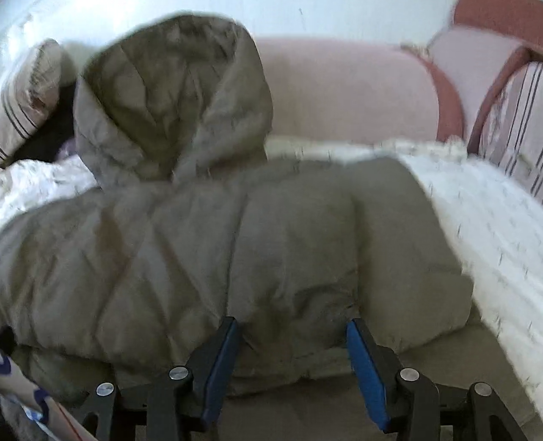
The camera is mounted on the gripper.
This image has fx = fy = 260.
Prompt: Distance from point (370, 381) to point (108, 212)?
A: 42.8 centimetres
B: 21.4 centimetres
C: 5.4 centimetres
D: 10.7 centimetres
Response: B: 21.4 centimetres

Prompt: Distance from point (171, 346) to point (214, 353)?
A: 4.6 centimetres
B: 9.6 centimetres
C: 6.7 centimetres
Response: A: 4.6 centimetres

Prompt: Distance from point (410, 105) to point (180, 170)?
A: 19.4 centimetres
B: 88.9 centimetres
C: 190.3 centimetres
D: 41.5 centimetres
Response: D: 41.5 centimetres

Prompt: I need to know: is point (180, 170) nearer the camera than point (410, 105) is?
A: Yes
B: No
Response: A: Yes

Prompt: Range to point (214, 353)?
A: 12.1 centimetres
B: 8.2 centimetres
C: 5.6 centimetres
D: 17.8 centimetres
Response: B: 8.2 centimetres

